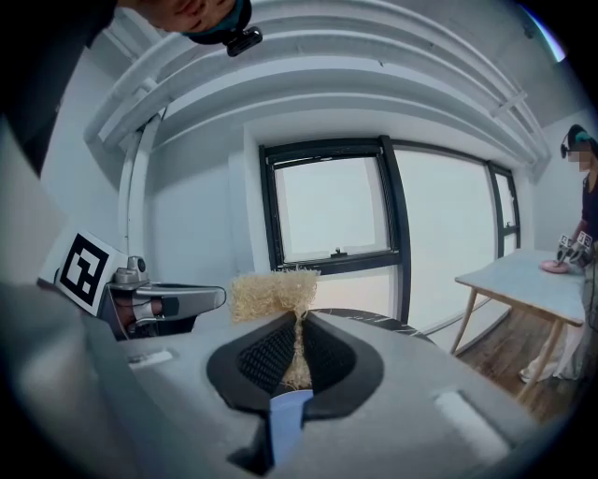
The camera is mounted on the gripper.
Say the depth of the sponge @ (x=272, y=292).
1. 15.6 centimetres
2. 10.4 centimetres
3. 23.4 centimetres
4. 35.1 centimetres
2.

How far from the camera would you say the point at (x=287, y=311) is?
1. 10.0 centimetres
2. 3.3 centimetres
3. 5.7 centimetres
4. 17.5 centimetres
1.

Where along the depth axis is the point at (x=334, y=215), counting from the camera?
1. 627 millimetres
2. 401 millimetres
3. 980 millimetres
3.

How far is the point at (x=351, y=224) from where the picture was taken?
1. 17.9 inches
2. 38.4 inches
2.

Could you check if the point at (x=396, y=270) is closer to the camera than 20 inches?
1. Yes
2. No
2.

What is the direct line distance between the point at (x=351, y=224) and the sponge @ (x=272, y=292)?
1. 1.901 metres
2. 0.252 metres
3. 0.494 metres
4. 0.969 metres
4.

